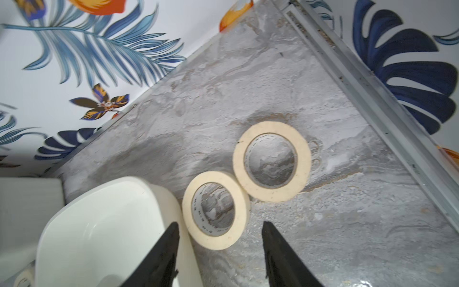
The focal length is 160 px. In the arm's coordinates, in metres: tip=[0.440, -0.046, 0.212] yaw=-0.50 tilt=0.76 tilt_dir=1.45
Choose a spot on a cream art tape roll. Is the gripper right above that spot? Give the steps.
Cream art tape roll: pixel (215, 238)
Where the gripper would land: (258, 201)
Error right in the image ~ -0.071 m
Error up in the image ~ -0.056 m
Image right, in the arm's axes = (cos(yaw), sin(yaw)) = (cos(-0.50), sin(-0.50)) = (0.878, -0.479)
Image up, in the arm's axes = (-sin(yaw), cos(yaw)) = (0.479, 0.878)
Move = error right * image right + error up * image up = -0.071 * (0.878, -0.479) + (-0.056) * (0.479, 0.878) = (-0.089, -0.015) m
Target = tip + move = (0.440, -0.046) + (-0.089, -0.015) = (0.351, -0.061) m
Length of the move = sqrt((-0.089)**2 + (-0.015)**2) = 0.090 m
Lined up (within 0.02 m)? 0.090 >= 0.02, so no
